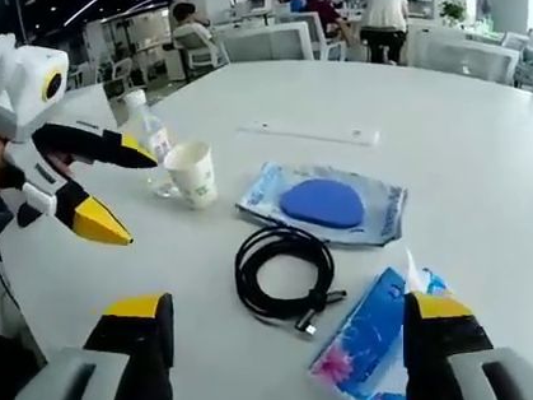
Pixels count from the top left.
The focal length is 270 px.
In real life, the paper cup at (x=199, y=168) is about 10 cm long.
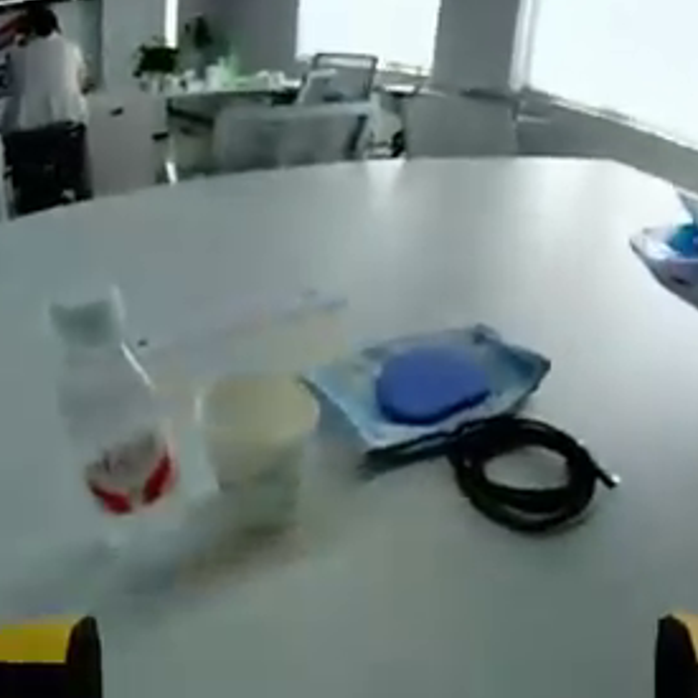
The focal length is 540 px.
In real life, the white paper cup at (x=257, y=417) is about 10 cm long.
